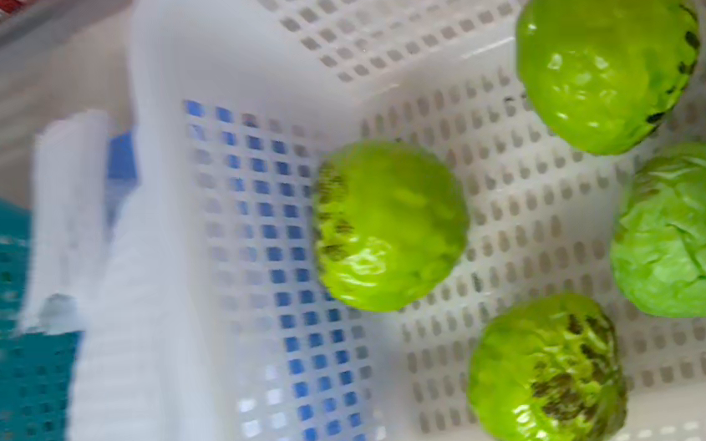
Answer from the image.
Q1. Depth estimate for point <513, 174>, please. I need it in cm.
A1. Point <513, 174> appears at a camera distance of 28.9 centimeters.

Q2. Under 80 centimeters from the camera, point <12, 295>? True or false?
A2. True

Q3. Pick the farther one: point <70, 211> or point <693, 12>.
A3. When point <70, 211> and point <693, 12> are compared by camera distance, the farther is point <70, 211>.

